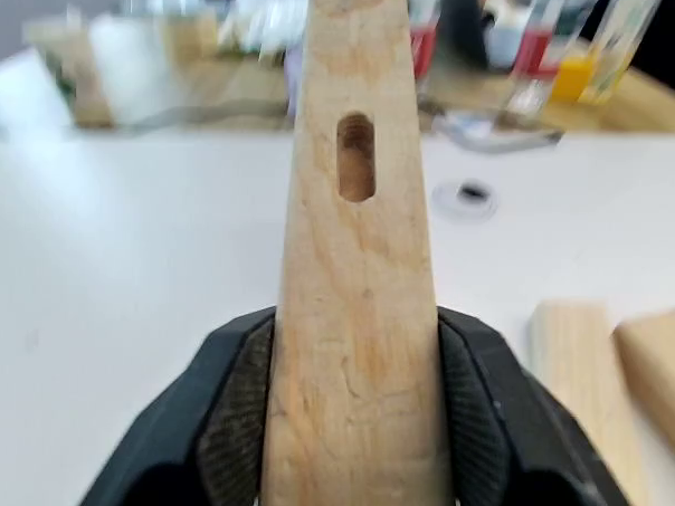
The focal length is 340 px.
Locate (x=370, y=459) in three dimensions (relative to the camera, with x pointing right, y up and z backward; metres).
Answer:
(0.007, -0.045, -0.070)

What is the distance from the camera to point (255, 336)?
7.7 centimetres

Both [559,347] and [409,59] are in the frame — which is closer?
[409,59]

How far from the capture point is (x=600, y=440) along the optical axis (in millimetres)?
138

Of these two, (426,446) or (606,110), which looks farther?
(606,110)

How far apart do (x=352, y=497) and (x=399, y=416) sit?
19 mm

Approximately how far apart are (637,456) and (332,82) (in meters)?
0.196

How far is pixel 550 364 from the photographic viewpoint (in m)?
0.166

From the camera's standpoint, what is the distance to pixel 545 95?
519 mm

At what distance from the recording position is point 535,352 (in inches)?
7.14

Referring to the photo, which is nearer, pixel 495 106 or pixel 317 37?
pixel 317 37

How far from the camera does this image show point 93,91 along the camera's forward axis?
522mm

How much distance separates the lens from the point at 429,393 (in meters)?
0.075

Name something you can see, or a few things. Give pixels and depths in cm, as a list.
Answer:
- slotted wooden leg (359, 268): 9.2 cm

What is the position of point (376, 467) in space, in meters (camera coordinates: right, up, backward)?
(0.008, -0.046, -0.069)

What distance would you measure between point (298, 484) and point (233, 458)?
0.059 feet

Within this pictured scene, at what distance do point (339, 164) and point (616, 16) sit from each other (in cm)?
62.8

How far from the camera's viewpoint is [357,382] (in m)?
0.078
